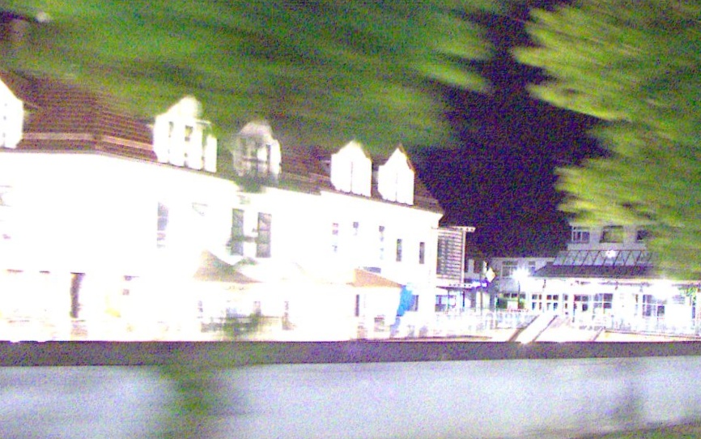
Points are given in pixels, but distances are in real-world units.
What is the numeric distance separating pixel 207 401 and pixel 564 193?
7.39 metres

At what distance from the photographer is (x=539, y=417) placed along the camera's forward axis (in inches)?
349

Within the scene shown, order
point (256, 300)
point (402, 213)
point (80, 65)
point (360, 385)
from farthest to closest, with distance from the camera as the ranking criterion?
point (402, 213) → point (360, 385) → point (256, 300) → point (80, 65)

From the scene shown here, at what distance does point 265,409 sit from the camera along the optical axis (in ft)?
23.1

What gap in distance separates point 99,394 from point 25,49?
320 centimetres

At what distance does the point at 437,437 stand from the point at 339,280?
25984 mm

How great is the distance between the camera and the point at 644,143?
9463mm

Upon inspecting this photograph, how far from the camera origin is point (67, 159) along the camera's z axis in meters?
31.6

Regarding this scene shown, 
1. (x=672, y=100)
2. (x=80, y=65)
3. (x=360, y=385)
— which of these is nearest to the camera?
(x=80, y=65)

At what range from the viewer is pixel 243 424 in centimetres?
694

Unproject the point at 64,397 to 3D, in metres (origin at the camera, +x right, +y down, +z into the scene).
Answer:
(-2.22, 1.33, 6.13)

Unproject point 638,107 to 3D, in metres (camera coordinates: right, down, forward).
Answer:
(2.80, -1.03, 7.83)

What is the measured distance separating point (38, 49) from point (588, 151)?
692 cm

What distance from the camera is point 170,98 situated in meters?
5.36

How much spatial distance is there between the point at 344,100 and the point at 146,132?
2998cm

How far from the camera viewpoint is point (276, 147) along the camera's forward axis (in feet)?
16.9

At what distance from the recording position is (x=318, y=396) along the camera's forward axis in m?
7.36

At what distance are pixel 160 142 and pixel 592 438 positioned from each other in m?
28.0

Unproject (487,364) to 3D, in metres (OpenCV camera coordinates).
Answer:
(1.48, 1.50, 8.44)

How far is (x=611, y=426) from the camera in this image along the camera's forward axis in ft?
29.1

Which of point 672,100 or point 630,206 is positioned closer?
point 672,100

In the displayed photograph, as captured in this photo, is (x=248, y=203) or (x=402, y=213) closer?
(x=248, y=203)
